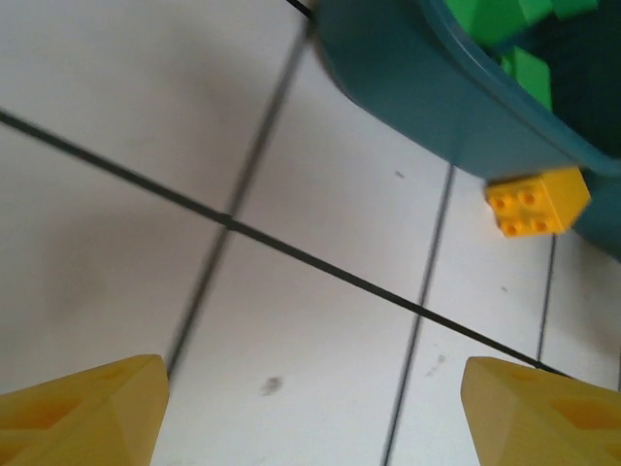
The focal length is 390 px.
sideways offset the yellow brick at (541,204) vs gripper
(Unit: cm) right by 11.6
Along the direction of approach, how far does the yellow brick at (541,204) lie ahead of the tips, in cm? Just the number. 11.1
